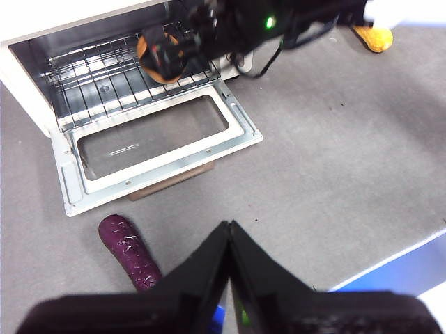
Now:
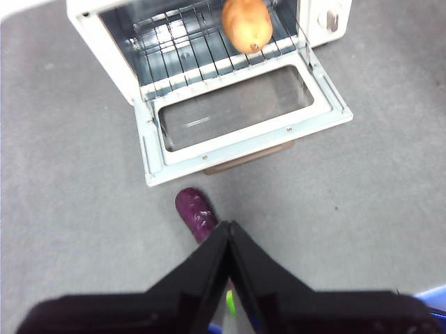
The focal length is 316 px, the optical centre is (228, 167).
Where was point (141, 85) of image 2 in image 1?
[58, 117]
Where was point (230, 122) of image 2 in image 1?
[153, 149]
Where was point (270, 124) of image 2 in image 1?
[190, 148]
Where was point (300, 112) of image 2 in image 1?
[217, 136]
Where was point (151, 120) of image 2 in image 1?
[70, 150]
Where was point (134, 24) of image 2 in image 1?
[50, 58]
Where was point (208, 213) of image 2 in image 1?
[133, 237]
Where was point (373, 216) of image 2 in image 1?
[288, 223]
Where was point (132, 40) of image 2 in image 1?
[47, 74]
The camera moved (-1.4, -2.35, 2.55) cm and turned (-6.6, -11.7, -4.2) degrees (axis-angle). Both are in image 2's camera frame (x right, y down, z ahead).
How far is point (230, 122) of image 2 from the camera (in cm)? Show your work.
Match in image 1: (153, 149)
Lens distortion: small
With the camera's turn undone = (153, 149) rotated by (6.6, 11.7, 4.2) degrees = (221, 110)
Parallax in y = 110 - 122 = -12 px
Pixels from centre = 110 - 167 = -57 px
Depth = (focal length × move down - pixels from centre × move ahead) / parallax = (316 × (-2.35) - (-57) × 2.55) / (-12) = (-742.6 - (-145.35)) / (-12) = -597.25 / (-12) = 49.8 cm
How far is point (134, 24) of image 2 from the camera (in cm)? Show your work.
Match in image 1: (50, 58)
Lens distortion: small
With the camera's turn undone = (50, 58) rotated by (6.6, 11.7, 4.2) degrees = (130, 17)
Parallax in y = 17 - 24 = -7 px, too small to triangulate
Depth ≈ 56.4 cm
